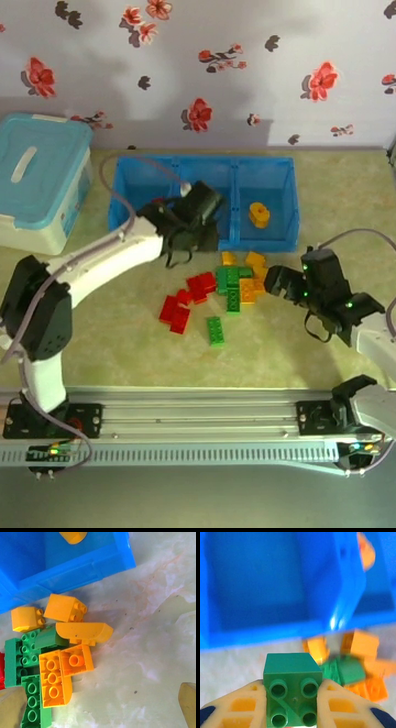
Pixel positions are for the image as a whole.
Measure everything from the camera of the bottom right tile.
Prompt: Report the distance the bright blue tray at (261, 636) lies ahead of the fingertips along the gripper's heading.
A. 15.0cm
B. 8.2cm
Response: B.

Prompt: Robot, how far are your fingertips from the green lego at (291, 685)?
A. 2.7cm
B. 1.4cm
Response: B.

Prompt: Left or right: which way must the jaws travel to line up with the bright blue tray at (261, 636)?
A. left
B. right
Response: A.

